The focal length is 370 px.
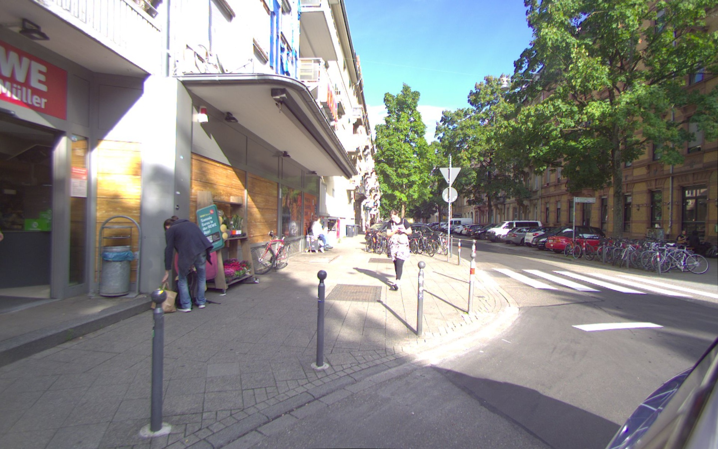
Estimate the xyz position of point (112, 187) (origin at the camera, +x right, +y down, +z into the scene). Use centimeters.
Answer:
(-380, -49, 584)

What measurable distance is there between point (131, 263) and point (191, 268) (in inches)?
44.4

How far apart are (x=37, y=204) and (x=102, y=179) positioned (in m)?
1.66

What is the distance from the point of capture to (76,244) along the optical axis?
19.5 feet

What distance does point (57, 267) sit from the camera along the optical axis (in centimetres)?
525

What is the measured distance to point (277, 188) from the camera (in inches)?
460

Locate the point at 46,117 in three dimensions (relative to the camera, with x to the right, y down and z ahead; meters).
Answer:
(-4.10, -1.32, 4.95)

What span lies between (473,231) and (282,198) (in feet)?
100.0

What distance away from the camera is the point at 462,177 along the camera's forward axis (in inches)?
1455

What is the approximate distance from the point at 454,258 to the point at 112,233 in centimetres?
1272

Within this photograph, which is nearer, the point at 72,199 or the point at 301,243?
the point at 72,199

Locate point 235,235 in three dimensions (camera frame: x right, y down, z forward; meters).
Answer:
(-2.41, 0.30, 7.49)

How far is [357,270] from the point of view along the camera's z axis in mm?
10243

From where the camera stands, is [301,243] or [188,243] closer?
[188,243]

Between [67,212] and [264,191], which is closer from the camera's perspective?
[67,212]

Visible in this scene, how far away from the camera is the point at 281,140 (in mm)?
10515

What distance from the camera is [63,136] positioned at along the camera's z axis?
526cm

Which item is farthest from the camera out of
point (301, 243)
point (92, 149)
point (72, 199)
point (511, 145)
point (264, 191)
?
point (511, 145)

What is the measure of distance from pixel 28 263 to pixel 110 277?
1.83 metres

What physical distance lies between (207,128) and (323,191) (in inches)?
522

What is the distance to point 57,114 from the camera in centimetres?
510

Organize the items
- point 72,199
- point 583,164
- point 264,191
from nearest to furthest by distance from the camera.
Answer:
1. point 72,199
2. point 264,191
3. point 583,164

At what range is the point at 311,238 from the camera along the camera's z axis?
620 inches
